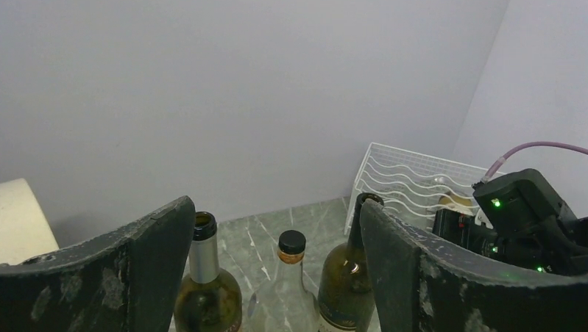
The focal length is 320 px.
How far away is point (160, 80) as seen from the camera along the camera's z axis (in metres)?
0.539

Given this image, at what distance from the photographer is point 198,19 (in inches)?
20.44

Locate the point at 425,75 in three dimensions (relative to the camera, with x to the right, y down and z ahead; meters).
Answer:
(0.316, -0.218, 0.765)

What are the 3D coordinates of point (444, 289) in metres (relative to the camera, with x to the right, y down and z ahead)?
(0.033, 0.027, 0.068)

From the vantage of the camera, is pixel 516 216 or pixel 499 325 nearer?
pixel 499 325

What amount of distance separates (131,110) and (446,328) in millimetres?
584

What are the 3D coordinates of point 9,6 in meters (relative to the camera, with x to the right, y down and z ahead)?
(-0.385, -0.215, 0.422)

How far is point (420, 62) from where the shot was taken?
2.435ft

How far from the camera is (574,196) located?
2.256ft

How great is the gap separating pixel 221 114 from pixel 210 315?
1.275 ft

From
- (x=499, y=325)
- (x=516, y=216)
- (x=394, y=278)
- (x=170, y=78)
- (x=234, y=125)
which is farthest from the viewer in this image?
(x=234, y=125)

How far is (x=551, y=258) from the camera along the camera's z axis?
0.337 m

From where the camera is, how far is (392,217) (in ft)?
0.381

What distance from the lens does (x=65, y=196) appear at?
0.565 metres

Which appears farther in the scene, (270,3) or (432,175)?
(432,175)

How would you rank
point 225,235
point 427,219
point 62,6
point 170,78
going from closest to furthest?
point 62,6, point 170,78, point 225,235, point 427,219

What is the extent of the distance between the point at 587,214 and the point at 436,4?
550 mm

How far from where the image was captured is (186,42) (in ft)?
1.730

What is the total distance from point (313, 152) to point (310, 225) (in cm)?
16.8

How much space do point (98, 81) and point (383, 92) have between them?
0.575m

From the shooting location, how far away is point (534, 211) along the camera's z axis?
0.344 m

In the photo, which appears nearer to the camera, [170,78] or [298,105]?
[170,78]

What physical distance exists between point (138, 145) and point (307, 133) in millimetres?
342
